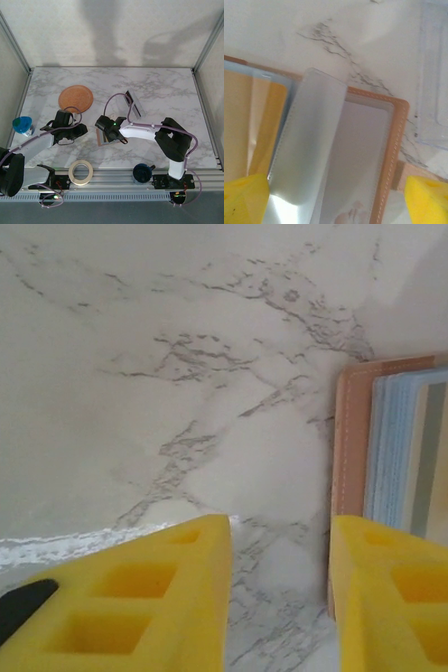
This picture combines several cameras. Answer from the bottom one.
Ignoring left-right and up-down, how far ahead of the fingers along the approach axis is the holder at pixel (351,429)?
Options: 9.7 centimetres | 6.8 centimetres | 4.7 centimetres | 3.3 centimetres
6.8 centimetres
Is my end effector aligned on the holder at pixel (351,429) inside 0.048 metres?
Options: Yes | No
Yes
